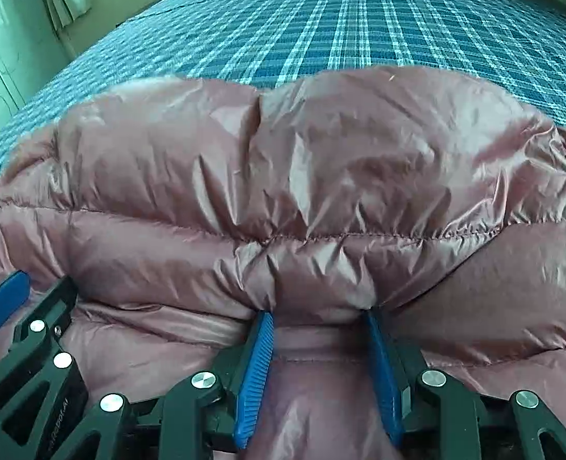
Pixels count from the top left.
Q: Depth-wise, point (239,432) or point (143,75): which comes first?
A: Point (239,432)
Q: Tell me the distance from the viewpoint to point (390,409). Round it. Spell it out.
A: Seven centimetres
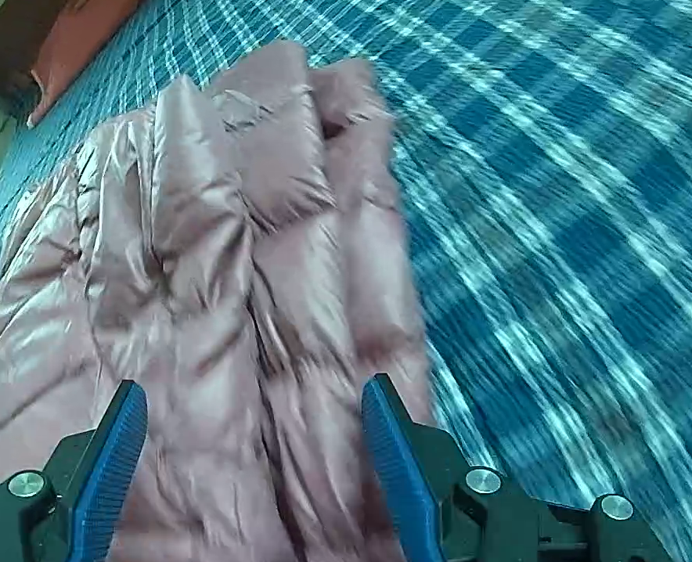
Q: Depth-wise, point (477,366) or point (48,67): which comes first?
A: Point (477,366)
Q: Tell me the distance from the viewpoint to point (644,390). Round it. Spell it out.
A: Twelve centimetres
